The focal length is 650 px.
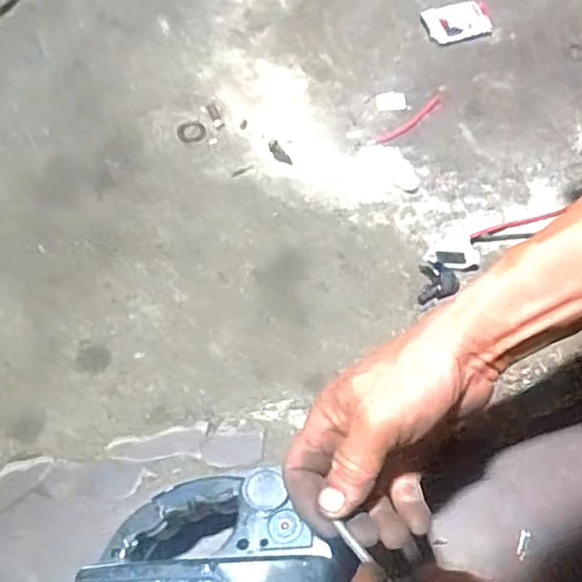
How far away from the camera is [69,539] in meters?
0.483

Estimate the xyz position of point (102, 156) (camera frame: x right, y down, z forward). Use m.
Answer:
(-0.189, -0.132, 0.759)

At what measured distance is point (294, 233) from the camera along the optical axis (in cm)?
66.8

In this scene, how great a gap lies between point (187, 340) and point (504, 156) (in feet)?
1.245

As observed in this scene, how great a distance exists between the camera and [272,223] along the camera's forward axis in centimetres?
68.7

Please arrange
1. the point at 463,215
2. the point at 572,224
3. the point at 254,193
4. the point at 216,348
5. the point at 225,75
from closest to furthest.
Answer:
the point at 572,224
the point at 216,348
the point at 463,215
the point at 254,193
the point at 225,75

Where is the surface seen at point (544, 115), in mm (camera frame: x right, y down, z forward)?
(277, -187, 708)

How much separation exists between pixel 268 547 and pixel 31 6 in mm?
766

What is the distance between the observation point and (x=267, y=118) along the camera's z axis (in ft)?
2.508

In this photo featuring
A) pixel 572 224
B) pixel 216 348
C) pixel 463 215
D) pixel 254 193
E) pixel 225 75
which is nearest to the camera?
pixel 572 224

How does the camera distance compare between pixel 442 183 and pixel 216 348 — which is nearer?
pixel 216 348

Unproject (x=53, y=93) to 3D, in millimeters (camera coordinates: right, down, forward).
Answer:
(-245, -202, 803)

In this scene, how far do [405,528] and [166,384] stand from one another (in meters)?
0.277

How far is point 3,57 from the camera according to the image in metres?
0.847

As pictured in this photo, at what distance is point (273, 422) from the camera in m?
0.518

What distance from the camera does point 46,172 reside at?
0.744 m

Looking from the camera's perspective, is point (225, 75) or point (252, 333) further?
point (225, 75)

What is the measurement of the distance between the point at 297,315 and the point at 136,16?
0.486 metres

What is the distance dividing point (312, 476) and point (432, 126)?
49.5 centimetres

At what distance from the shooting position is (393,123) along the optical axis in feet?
2.424

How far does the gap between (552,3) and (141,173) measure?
51.6cm

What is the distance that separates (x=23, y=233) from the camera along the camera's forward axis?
0.694m

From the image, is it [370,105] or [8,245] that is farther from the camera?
[370,105]
